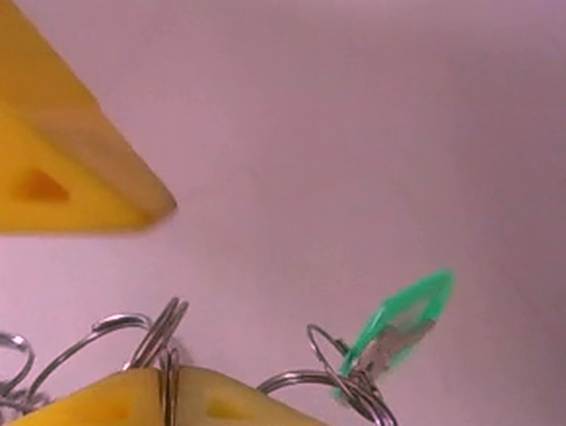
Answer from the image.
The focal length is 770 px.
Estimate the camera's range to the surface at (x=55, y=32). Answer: About 12.9 inches.
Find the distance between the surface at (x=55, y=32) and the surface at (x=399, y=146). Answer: I'd say 6.2 inches.
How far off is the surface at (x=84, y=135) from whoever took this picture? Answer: 3.8 inches.
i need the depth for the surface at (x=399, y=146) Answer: I'd estimate 12.2 inches.
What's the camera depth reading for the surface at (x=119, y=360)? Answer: 10.9 inches.
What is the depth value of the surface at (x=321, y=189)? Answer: I'd estimate 11.9 inches.
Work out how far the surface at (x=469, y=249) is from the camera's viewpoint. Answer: 11.6 inches or so.
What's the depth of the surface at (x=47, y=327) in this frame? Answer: About 11.0 inches from the camera.
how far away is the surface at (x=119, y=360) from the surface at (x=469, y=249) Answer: Estimated: 5.3 inches.
